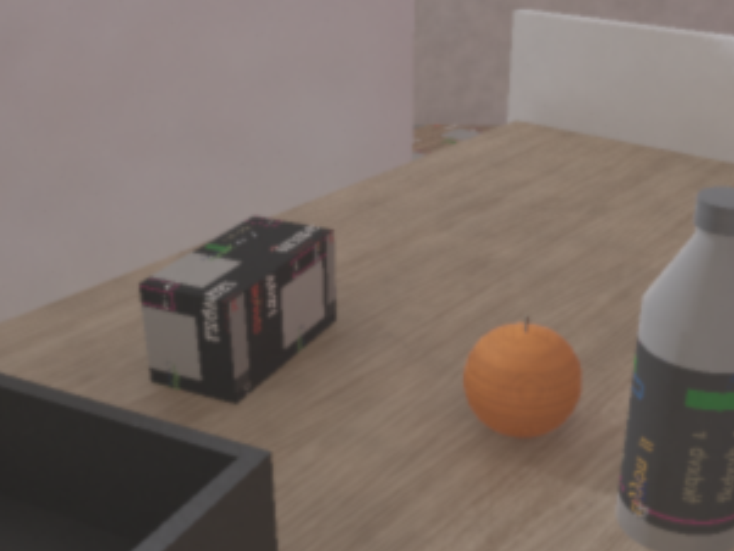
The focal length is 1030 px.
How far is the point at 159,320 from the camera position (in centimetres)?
65.1

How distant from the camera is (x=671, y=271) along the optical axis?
476mm

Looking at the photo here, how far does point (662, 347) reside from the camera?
1.552 feet

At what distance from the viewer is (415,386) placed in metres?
0.668

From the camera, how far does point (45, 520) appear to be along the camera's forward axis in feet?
1.761

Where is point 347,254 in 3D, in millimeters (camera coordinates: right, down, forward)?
(-16, -17, 875)

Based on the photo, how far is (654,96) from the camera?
44.81 inches

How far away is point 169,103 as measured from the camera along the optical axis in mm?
1060

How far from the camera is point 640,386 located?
494 mm

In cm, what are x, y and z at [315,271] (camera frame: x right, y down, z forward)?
(-3.5, -0.2, 71.4)

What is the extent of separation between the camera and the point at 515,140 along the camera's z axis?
3.888 ft
